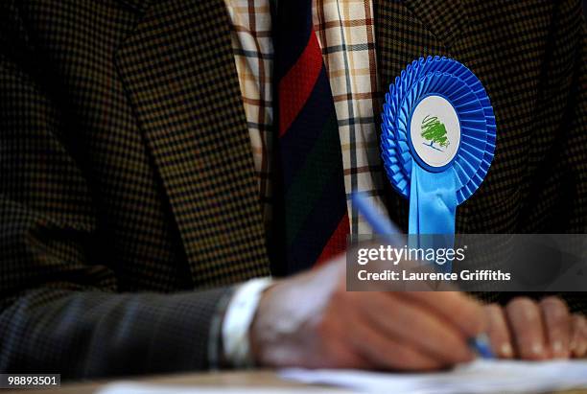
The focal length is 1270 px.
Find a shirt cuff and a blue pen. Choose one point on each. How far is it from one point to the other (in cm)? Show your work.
Shirt cuff: pixel (242, 322), depth ≈ 69.6 cm
Blue pen: pixel (391, 228), depth ≈ 67.9 cm
Offset across the image ≈ 9.6 cm
Depth offset = 69.6 - 67.9 = 1.7 cm
Distance = √(offset across the image² + depth offset²) = √(9.6² + 1.7²) = 9.7 cm
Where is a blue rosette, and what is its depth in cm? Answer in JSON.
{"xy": [436, 139], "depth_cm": 99.6}
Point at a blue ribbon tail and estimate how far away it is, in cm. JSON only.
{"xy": [433, 211], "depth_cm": 98.7}
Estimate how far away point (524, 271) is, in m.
1.067
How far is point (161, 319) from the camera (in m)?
0.734
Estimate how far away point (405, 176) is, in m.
0.976
